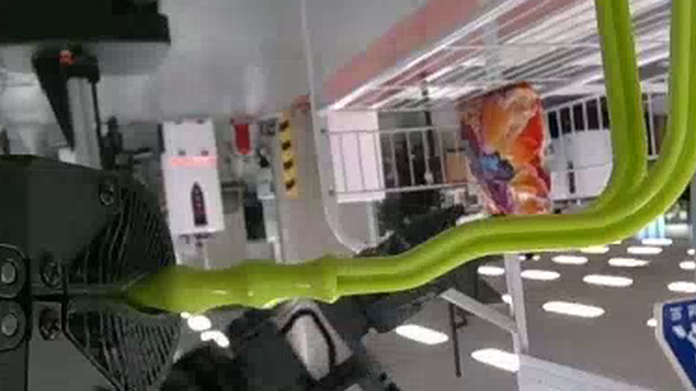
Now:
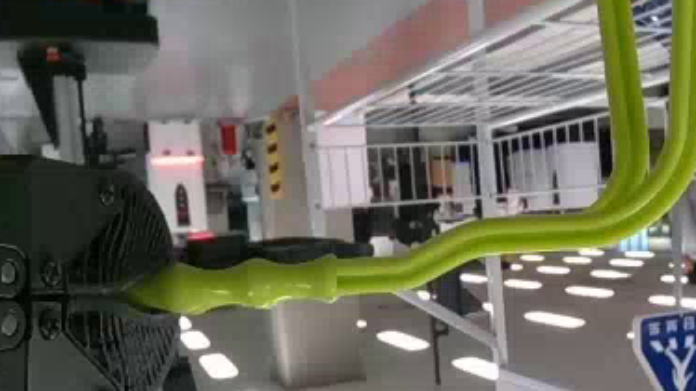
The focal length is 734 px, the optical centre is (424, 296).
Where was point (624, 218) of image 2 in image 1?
moved
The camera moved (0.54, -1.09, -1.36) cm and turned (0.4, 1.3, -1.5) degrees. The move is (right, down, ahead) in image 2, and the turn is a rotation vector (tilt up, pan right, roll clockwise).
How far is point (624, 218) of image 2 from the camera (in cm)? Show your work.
Match in image 1: it moved, so can't triangulate
Depth ≈ 20.4 cm
